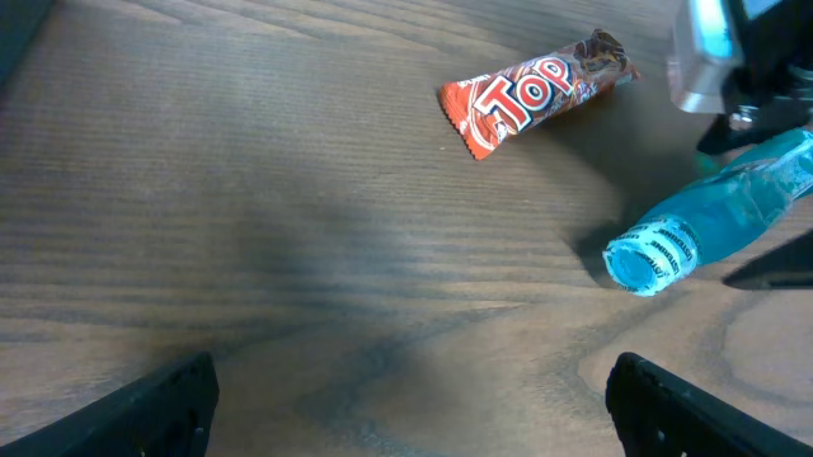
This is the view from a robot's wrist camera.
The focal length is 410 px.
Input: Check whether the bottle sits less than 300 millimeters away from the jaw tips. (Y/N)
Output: Y
